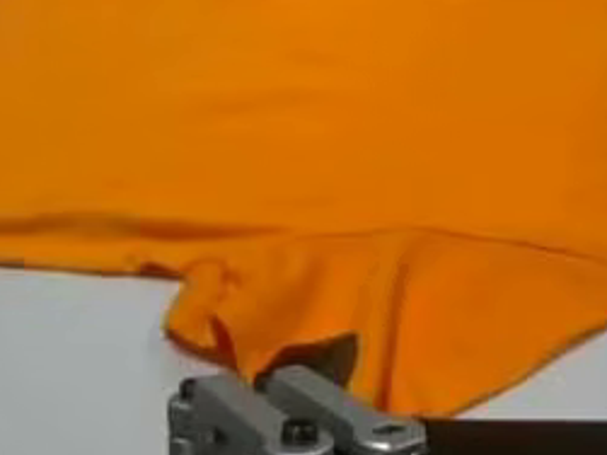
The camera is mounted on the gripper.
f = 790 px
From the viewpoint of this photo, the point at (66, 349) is 34 centimeters away.
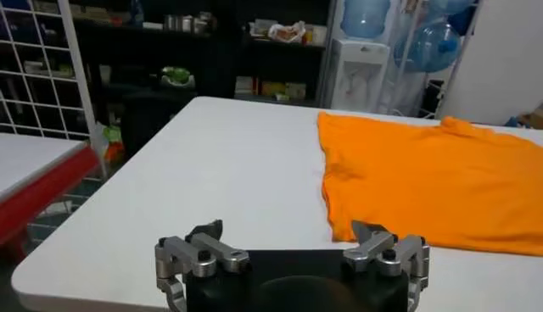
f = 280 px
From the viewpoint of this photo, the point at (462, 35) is 162 centimeters away.
